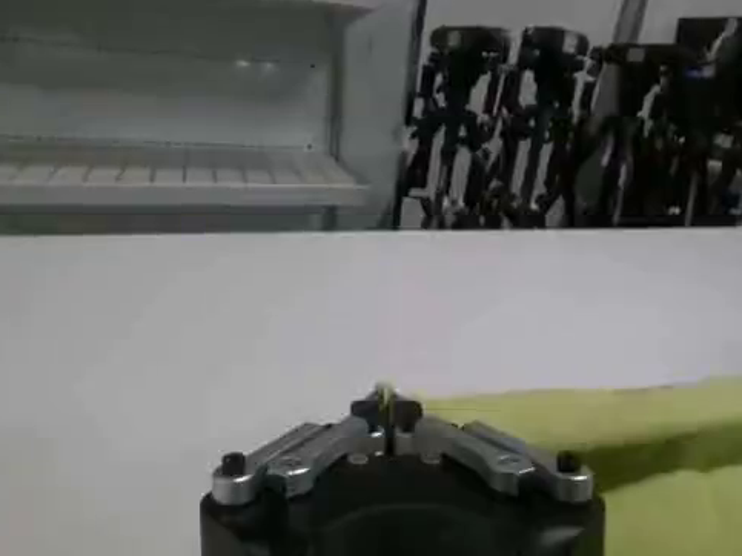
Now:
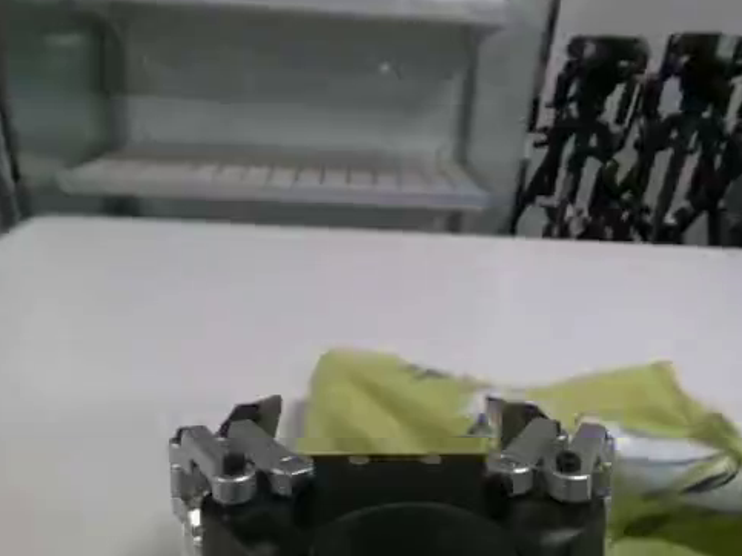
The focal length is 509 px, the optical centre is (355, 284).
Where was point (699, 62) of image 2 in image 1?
[548, 56]
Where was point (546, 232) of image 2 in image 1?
[424, 224]
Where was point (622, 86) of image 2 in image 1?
[487, 76]
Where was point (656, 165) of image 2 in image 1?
[519, 154]
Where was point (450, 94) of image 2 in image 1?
[317, 84]
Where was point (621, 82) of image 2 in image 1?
[484, 72]
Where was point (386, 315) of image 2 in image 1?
[283, 341]
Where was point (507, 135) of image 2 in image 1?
[382, 126]
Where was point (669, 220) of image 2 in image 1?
[533, 206]
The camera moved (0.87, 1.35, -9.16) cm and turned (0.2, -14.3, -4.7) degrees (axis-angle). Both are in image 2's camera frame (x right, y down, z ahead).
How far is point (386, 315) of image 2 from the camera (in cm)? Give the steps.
Match in image 1: (283, 341)
Lens distortion: small
Without the rotation = (283, 341) rotated by (-0.2, 14.3, 4.7) degrees = (406, 342)
Parallax in y = 342 - 315 = 27 px
Pixels from centre = 342 - 284 = 58 px
Depth = (focal length × move down - pixels from centre × move ahead) / parallax = (509 × 1.35 - 58 × (-9.16)) / 27 = (687.15 - (-531.28)) / 27 = 1218.43 / 27 = 45.1 cm
